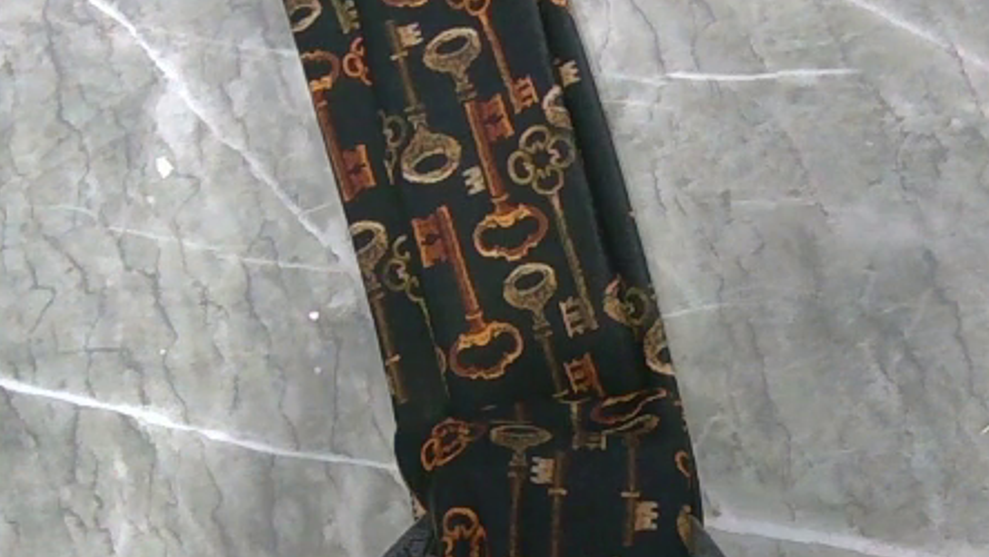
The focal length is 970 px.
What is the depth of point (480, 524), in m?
0.122
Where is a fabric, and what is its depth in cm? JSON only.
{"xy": [542, 440], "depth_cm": 13.6}
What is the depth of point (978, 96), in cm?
15.4
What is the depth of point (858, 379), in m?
0.152
